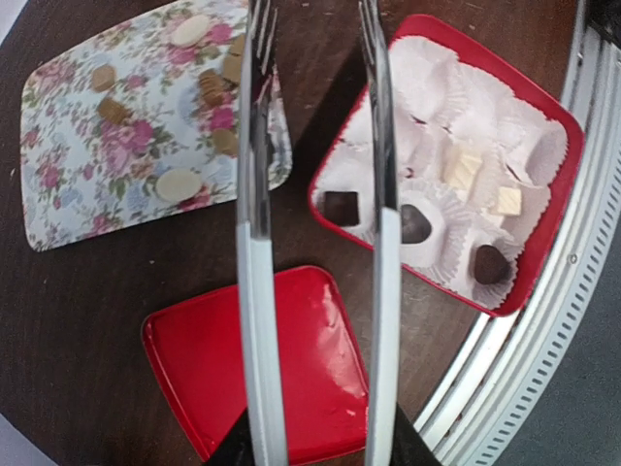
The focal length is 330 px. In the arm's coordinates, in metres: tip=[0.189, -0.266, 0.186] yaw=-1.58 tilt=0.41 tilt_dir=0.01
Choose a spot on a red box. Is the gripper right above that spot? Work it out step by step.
Red box: at (558, 194)
Spot straight below the gripper: (324, 303)
Error right in the image ≈ 0.195 m
Error up in the image ≈ 0.091 m
Image right, in the arm's axes = (cos(yaw), sin(yaw)) = (cos(-1.58), sin(-1.58)) = (-0.009, -1.000)
Image up, in the arm's axes = (-sin(yaw), cos(yaw)) = (1.000, -0.009)
Move = error right × image right + error up × image up = 0.195 × (-0.009, -1.000) + 0.091 × (1.000, -0.009) = (0.089, -0.196) m
New position = tip + move = (0.189, -0.266) + (0.089, -0.196) = (0.278, -0.462) m
Length of the move = √(0.089² + (-0.196)²) = 0.215 m
Lined up (within 0.02 m)? 0.215 ≥ 0.02, so no
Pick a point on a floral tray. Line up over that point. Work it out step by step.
Floral tray: at (77, 194)
Spot straight below the gripper: (324, 303)
Error right in the image ≈ -0.246 m
Error up in the image ≈ 0.099 m
Image right, in the arm's axes = (cos(yaw), sin(yaw)) = (cos(-1.58), sin(-1.58)) = (-0.009, -1.000)
Image up, in the arm's axes = (-sin(yaw), cos(yaw)) = (1.000, -0.009)
Move = error right × image right + error up × image up = -0.246 × (-0.009, -1.000) + 0.099 × (1.000, -0.009) = (0.101, 0.245) m
New position = tip + move = (0.189, -0.266) + (0.101, 0.245) = (0.290, -0.021) m
Length of the move = √(0.101² + 0.245²) = 0.265 m
Already lined up (within 0.02 m)? 0.265 ≥ 0.02, so no
